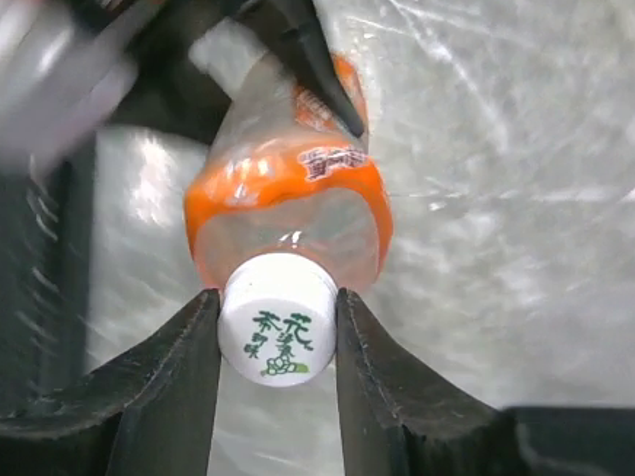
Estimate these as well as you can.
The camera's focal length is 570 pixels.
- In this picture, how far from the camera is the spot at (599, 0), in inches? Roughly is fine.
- 18 in
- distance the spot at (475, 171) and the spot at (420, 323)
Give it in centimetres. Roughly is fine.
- 12 cm
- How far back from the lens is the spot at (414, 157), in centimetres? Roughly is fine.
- 44 cm
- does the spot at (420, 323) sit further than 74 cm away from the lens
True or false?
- false
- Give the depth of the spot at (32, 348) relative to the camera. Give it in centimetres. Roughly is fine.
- 41 cm
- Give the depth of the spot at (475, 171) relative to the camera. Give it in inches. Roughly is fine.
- 17 in
